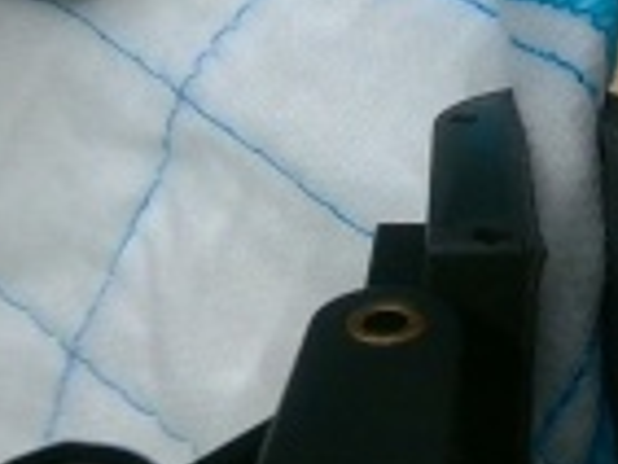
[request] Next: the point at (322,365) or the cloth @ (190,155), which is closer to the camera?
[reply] the point at (322,365)
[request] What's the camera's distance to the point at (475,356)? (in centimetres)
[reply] 7.4 cm
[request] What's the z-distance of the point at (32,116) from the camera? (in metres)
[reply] 0.132 m
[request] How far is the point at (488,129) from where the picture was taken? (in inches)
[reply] 3.5 in
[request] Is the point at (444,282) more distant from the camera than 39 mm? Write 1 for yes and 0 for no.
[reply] 1
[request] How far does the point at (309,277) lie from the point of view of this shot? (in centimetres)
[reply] 10.4 cm
